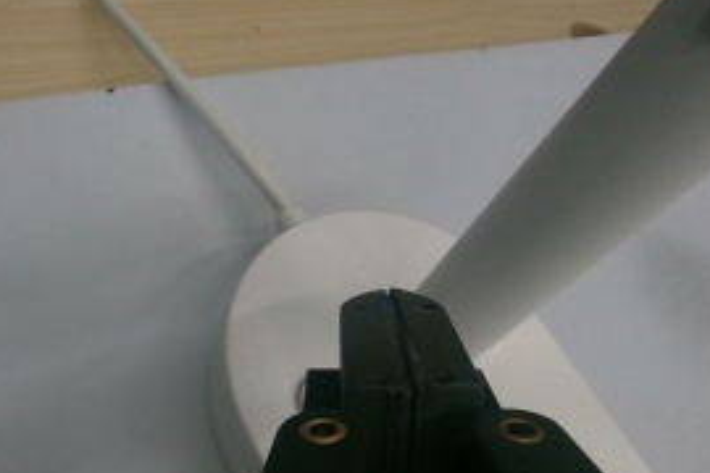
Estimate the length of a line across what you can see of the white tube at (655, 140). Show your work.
True span ~ 2.0 cm
Edges: (602, 73), (690, 184)
Span in pixels = sqrt((690 - 602)**2 + (184 - 73)**2) = 142 px
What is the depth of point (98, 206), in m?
0.181
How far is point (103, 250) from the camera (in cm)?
17.4
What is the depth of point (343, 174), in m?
0.223
